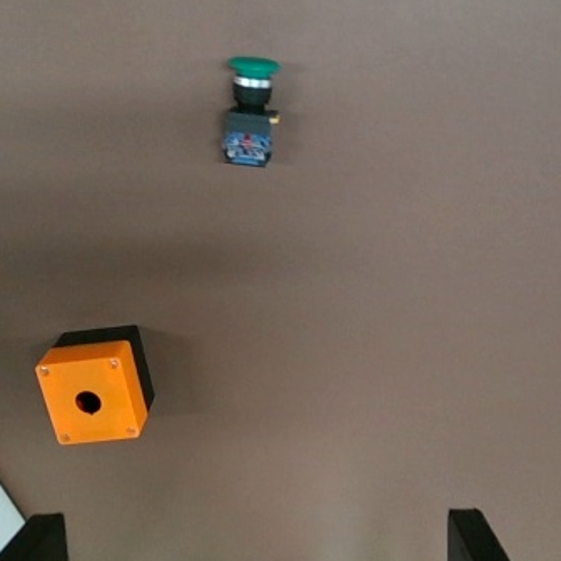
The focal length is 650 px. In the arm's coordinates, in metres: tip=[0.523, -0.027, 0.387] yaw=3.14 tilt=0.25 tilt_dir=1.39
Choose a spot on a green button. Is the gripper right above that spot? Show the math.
Green button: at (249, 111)
Spot straight below the gripper: (303, 188)
Error right in the picture ≈ -0.039 m
Error up in the picture ≈ 0.065 m
Picture right, in the arm's axes = (cos(yaw), sin(yaw)) = (cos(3.14), sin(3.14)) = (-1.000, 0.002)
Picture up, in the arm's axes = (-sin(yaw), cos(yaw)) = (-0.002, -1.000)
Move = error right * picture right + error up * picture up = -0.039 * (-1.000, 0.002) + 0.065 * (-0.002, -1.000) = (0.039, -0.065) m
New position = tip + move = (0.523, -0.027) + (0.039, -0.065) = (0.562, -0.092) m
Length of the move = sqrt(0.039^2 + (-0.065)^2) = 0.076 m
Lined up (within 0.02 m)? 0.076 >= 0.02, so no
